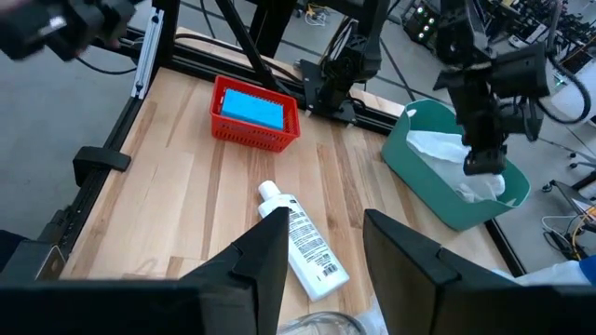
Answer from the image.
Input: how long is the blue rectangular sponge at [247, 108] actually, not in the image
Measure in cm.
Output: 10.2
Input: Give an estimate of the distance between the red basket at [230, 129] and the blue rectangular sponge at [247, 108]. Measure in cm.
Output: 4.5
